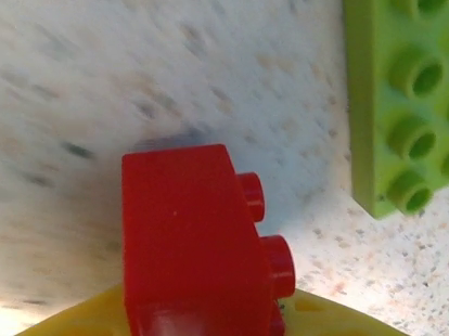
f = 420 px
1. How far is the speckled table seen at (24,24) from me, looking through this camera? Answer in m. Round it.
0.06 metres
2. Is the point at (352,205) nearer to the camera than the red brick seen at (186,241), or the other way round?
The red brick seen at (186,241)
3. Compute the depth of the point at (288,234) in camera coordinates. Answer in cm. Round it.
11 centimetres
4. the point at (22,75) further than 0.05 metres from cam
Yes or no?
Yes
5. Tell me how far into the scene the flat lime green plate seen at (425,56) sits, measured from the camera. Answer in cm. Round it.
8 centimetres
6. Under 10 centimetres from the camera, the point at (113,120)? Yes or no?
Yes
